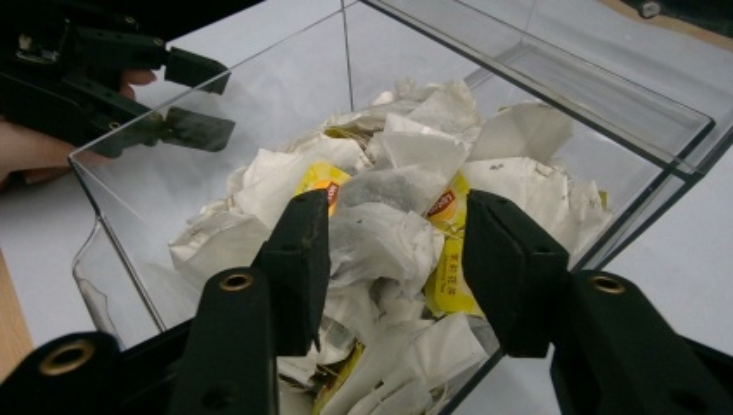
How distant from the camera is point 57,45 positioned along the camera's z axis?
195 millimetres

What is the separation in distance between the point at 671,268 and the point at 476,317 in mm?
137

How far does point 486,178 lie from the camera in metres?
0.147

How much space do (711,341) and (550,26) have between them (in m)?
0.266

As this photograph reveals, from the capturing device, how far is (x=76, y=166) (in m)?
0.128

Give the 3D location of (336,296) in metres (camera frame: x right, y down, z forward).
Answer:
(-0.011, 0.033, 0.139)

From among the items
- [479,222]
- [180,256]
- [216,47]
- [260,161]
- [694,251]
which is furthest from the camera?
[216,47]

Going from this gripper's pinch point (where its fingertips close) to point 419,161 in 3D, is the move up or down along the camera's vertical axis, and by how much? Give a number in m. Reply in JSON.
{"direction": "up", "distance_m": 0.024}

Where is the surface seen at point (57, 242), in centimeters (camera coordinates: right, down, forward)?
(-18.8, 2.2, 22.8)

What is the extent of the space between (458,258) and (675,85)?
0.836ft

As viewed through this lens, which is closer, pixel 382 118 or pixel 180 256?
pixel 180 256

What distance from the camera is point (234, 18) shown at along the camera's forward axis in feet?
1.192

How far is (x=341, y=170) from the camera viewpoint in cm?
16.6

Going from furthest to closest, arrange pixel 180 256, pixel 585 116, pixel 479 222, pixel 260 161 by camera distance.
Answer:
pixel 260 161, pixel 180 256, pixel 585 116, pixel 479 222

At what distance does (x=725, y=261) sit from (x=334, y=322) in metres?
0.214

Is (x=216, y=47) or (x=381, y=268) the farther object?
(x=216, y=47)

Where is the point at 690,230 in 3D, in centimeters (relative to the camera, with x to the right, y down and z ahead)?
(18.5, 1.4, 21.3)

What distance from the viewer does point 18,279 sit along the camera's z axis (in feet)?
0.705

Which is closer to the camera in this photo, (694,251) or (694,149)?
(694,149)

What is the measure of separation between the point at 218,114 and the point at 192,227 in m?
0.066

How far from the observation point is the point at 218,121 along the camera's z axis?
7.01 inches

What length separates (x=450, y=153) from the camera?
14.0cm

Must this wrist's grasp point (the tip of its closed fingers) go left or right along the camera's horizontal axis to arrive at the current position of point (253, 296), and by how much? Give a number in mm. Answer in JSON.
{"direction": "left", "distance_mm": 29}

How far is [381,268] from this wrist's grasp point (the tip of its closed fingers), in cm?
2.4

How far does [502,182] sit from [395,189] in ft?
0.135

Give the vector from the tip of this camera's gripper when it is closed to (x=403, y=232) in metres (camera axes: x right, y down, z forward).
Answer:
(0.004, 0.002, 0.019)

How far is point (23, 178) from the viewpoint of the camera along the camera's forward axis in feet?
0.832
